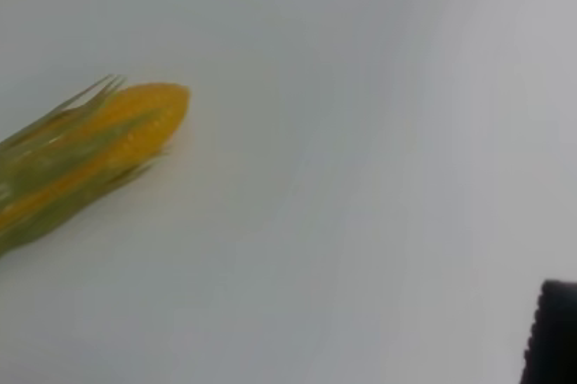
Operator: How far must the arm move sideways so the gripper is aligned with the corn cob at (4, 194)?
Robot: left by 7 cm
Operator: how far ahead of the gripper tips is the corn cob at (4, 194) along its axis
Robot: 25 cm
